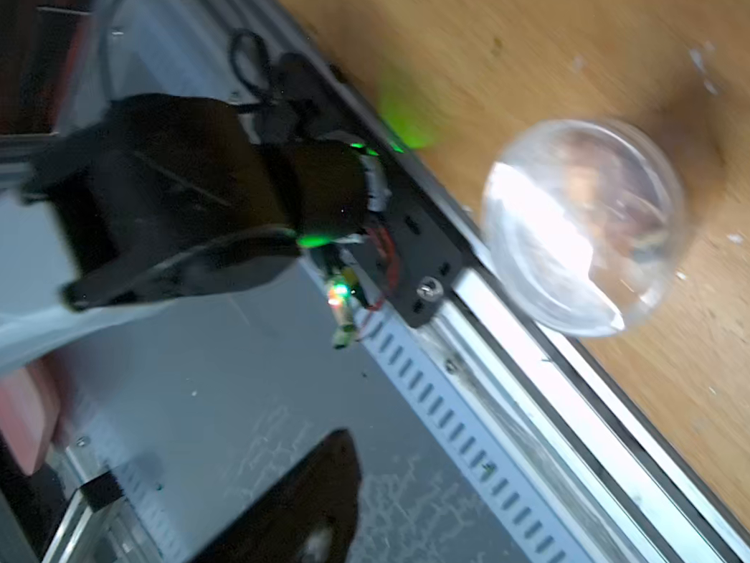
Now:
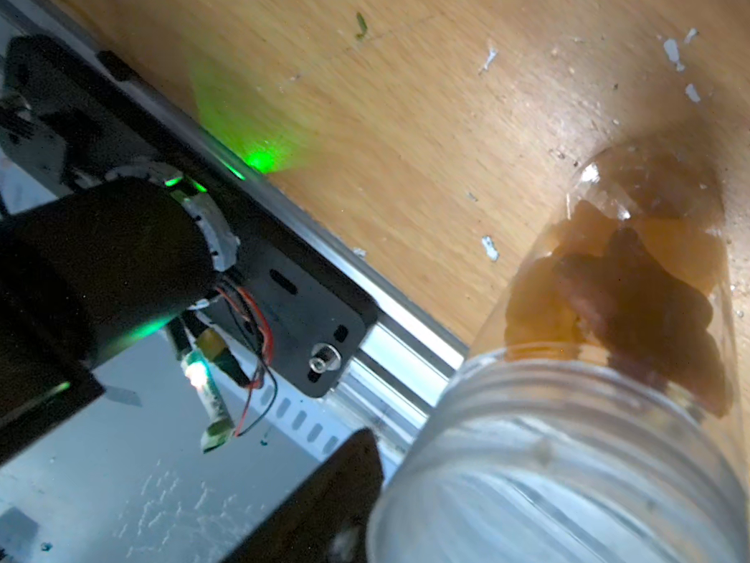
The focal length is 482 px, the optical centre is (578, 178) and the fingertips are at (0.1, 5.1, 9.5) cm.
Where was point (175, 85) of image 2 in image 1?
[369, 86]
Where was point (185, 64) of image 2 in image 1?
[378, 72]
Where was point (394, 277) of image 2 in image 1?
[489, 229]
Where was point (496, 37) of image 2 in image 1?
[584, 53]
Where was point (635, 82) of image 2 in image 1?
[672, 82]
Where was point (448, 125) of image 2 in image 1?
[543, 112]
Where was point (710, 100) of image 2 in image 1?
[723, 92]
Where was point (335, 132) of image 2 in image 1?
[467, 117]
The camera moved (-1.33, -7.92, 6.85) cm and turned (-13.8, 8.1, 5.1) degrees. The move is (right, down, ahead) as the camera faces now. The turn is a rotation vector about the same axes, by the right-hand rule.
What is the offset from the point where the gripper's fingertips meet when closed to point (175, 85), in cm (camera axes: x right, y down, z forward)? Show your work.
Match in image 1: (369, 86)
Lens distortion: small
With the camera's turn undone = (369, 86) rotated by (13.8, -8.1, -5.1) degrees = (246, -30)
Disparity in y = -30 - 85 = -115 px
Pixels from centre = -30 - 178 = -208 px
Depth = (focal length * move down - pixels from centre * move ahead) / disparity = (482 * (-7.92) - (-208) * 6.85) / (-115) = (-3817.44 - (-1424.8)) / (-115) = -2392.64 / (-115) = 20.8 cm
Right of the camera ≈ -17.5 cm
Down from the camera ≈ -3.8 cm
From the fingertips = (right, down, depth) - fingertips = (-17.5, -3.8, 20.8) - (0.1, 5.1, 9.5) = (-17.6, -8.9, 11.3) cm
If I closed now, would that point be between the fingertips? no
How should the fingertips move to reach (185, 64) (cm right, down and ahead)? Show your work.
Match in image 1: (378, 72)
Lens distortion: small
With the camera's turn undone = (378, 72) rotated by (13.8, -8.1, -5.1) degrees = (254, -48)
Disparity in y = -48 - 64 = -112 px
Pixels from centre = -48 - 178 = -226 px
Depth = (focal length * move down - pixels from centre * move ahead) / disparity = (482 * (-7.92) - (-226) * 6.85) / (-112) = (-3817.44 - (-1548.1)) / (-112) = -2269.34 / (-112) = 20.3 cm
Right of the camera ≈ -16.7 cm
Down from the camera ≈ -4.5 cm
From the fingertips = (right, down, depth) - fingertips = (-16.7, -4.5, 20.3) - (0.1, 5.1, 9.5) = (-16.8, -9.6, 10.8) cm
If I closed now, would that point be between the fingertips? no
